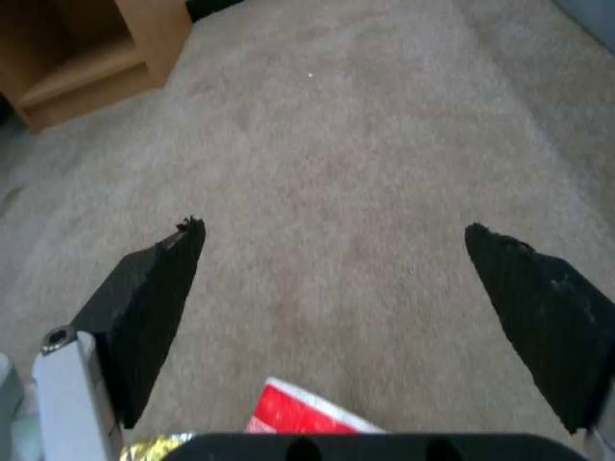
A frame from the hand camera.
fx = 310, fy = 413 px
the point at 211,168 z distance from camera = 0.53m
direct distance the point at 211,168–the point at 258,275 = 0.22m
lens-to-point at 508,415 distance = 0.24m
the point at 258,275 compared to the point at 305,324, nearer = the point at 305,324
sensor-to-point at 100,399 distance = 0.07m
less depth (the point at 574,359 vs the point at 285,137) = the point at 574,359
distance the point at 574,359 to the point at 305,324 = 0.27m
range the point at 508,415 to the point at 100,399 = 0.28m
